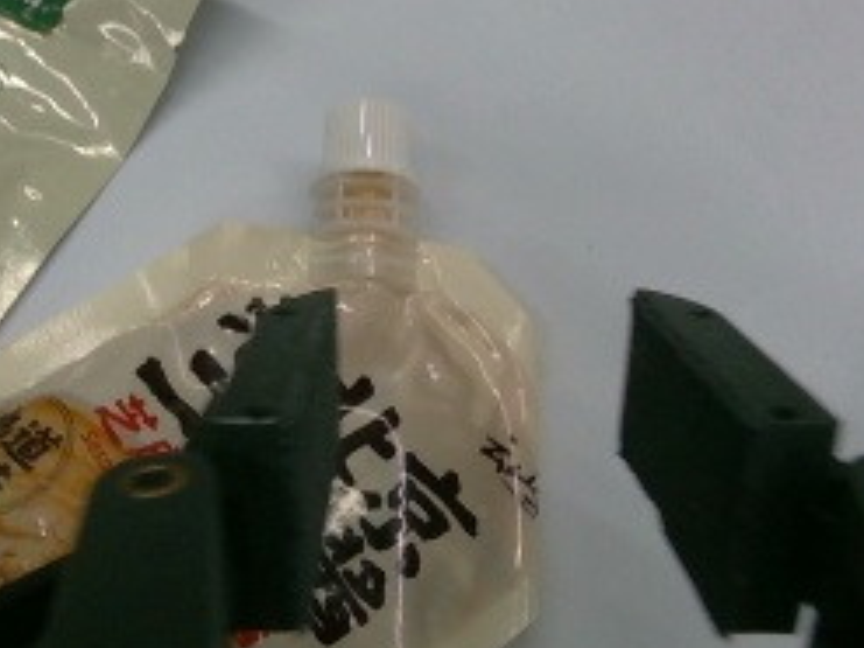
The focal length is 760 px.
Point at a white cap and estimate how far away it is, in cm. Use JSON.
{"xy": [365, 120], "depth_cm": 17.5}
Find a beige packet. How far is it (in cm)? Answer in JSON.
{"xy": [421, 597], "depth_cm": 13.0}
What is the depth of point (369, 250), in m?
0.150
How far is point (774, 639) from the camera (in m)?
0.135
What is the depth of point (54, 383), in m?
0.138
